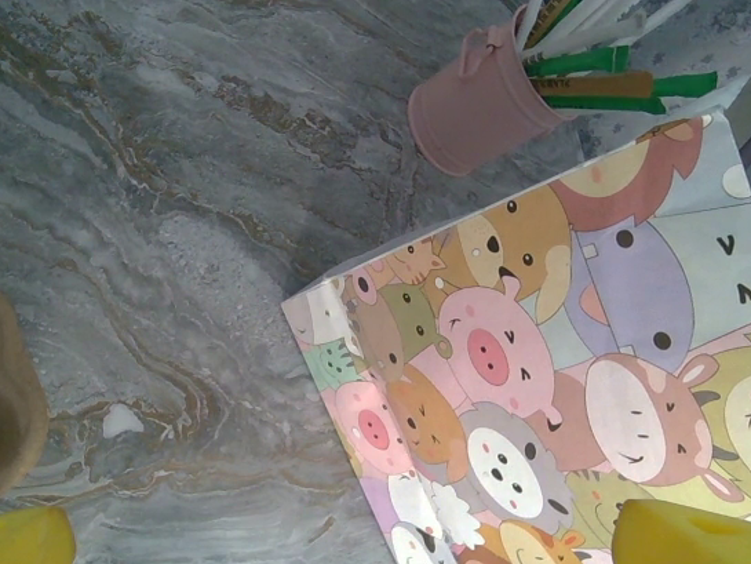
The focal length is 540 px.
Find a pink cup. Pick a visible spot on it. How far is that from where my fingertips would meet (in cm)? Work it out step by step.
Where the fingertips would meet: pixel (339, 533), depth ~ 9.3 cm
Pink cup: pixel (480, 108), depth ~ 42.9 cm
Forward = object depth - fingertip depth = 42.9 - 9.3 = 33.6 cm
Right of the fingertips ~ 11.7 cm
Down from the fingertips ~ -21.2 cm
Distance = sqrt(forward**2 + right**2 + down**2) = sqrt(33.6**2 + 11.7**2 + (-21.2)**2) = 41.4 cm
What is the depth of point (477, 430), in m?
0.269
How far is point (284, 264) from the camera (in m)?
0.378
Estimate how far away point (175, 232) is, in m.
0.336
